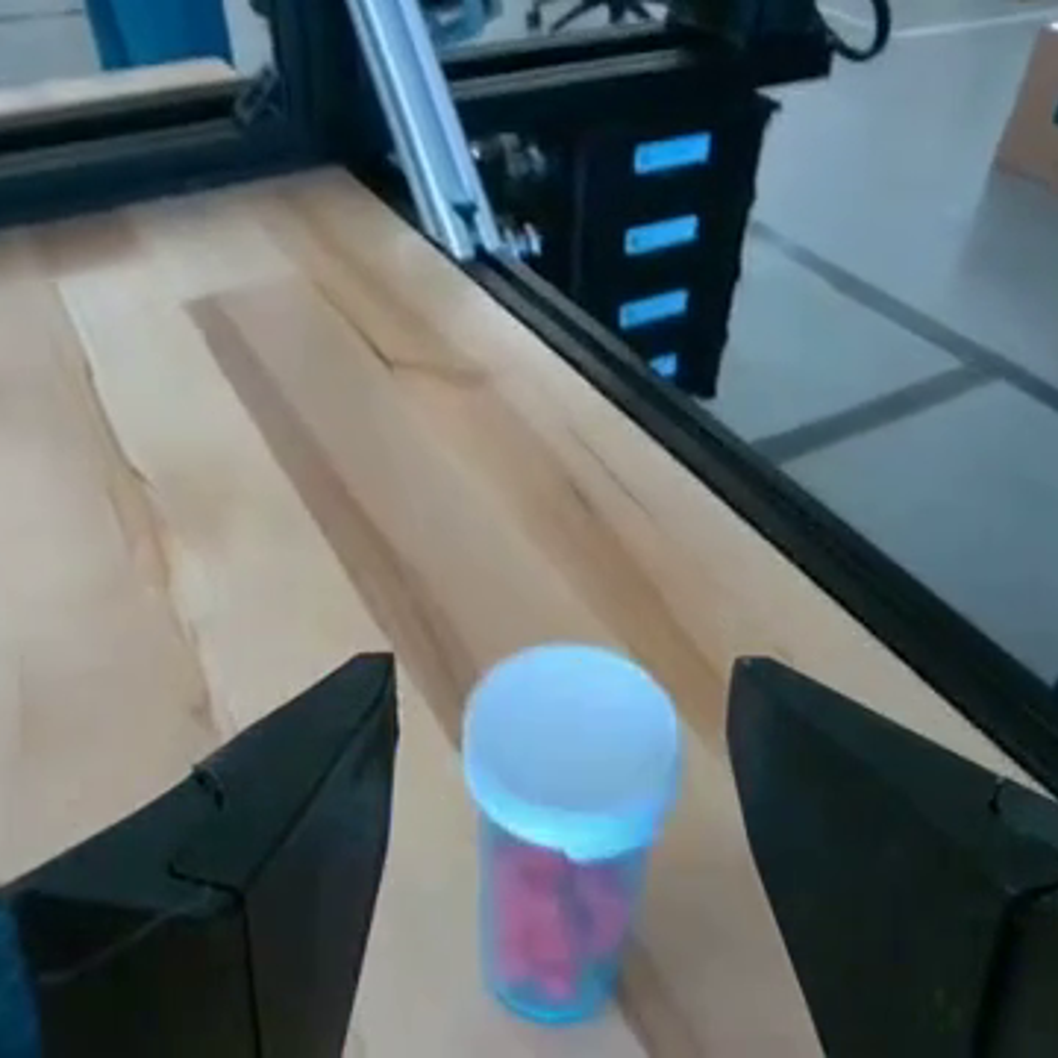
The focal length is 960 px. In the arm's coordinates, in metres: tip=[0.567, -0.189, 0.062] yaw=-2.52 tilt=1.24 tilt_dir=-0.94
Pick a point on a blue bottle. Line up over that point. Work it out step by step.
Blue bottle: at (559, 830)
Going straight down, the gripper lands at: (579, 743)
Offset right in the picture: about -0.003 m
Offset up in the picture: about -0.009 m
Picture right, in the arm's axes = (cos(yaw), sin(yaw)) = (cos(-2.52), sin(-2.52)) = (-0.813, -0.582)
Picture up, in the arm's axes = (-sin(yaw), cos(yaw)) = (0.582, -0.813)
Move = offset right * picture right + offset up * picture up = -0.003 * (-0.813, -0.582) + (-0.009) * (0.582, -0.813) = (-0.003, 0.009) m
New position = tip + move = (0.567, -0.189) + (-0.003, 0.009) = (0.564, -0.180) m
Distance to move = sqrt((-0.003)^2 + 0.009^2) = 0.009 m
Lined up before the move (within 0.02 m)? 0.009 < 0.02, so yes
